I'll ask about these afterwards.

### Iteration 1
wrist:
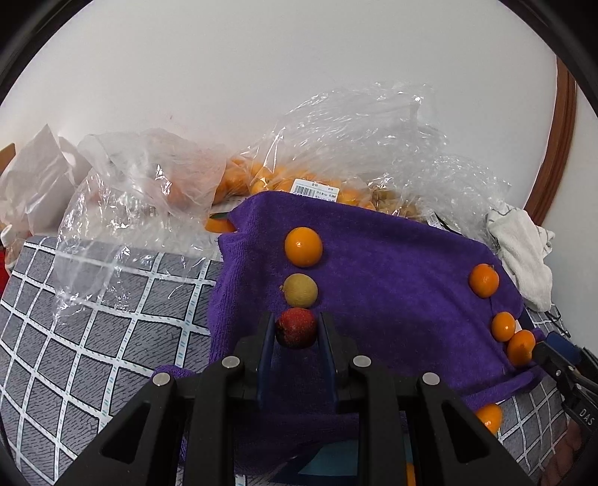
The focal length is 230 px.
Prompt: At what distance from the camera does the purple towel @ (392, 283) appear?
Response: 20.8 cm

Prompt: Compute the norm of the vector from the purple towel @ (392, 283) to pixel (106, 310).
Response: 25.3 cm

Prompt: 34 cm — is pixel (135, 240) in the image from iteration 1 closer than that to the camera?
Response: Yes

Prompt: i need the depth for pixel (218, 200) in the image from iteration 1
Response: 27.1 cm


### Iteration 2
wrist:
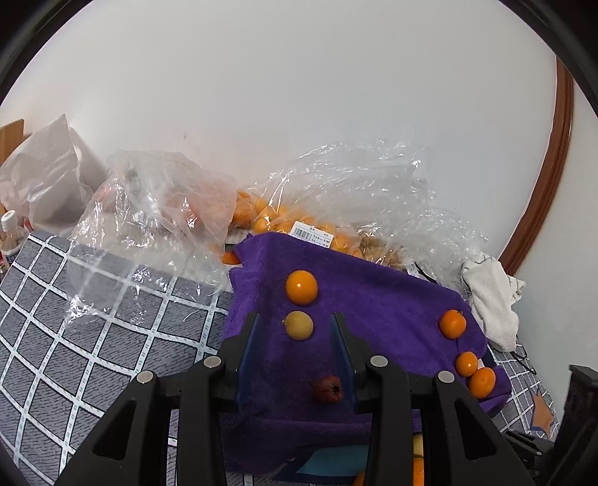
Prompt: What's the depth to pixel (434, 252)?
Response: 39.4 cm

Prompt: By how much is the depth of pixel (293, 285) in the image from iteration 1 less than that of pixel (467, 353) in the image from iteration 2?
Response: 5.3 cm

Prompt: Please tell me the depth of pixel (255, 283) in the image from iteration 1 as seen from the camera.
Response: 15.7 cm


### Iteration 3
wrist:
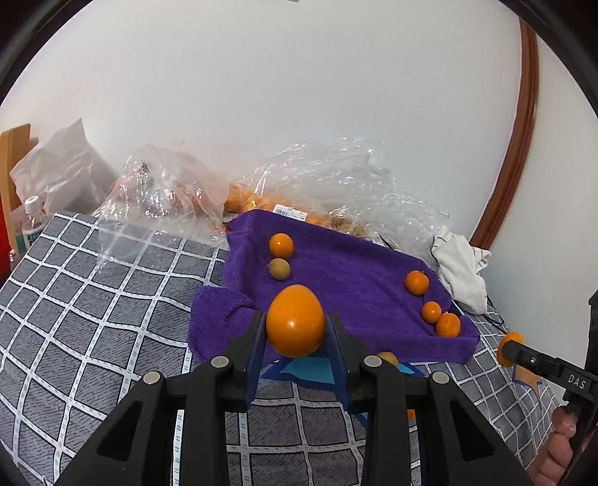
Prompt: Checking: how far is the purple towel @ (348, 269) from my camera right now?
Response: 34.3 cm

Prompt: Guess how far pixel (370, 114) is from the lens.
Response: 40.1 cm

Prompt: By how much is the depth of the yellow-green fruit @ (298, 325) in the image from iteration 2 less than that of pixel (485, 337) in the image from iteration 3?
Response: 11.6 cm


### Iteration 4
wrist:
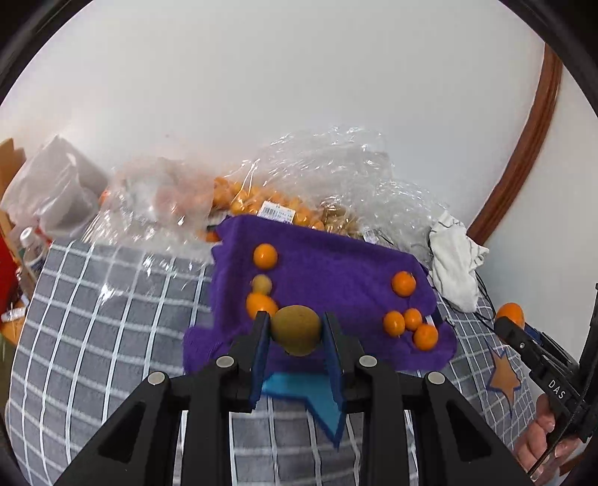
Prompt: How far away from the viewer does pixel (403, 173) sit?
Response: 46.5 cm

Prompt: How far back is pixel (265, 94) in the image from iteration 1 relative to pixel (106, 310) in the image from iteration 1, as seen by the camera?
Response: 14.9 cm

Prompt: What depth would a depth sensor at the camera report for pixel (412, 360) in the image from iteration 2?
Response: 21.5 cm

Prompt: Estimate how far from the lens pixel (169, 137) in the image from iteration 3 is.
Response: 37.6 cm

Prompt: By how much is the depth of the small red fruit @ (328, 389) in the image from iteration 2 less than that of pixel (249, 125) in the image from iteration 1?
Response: 16.0 cm

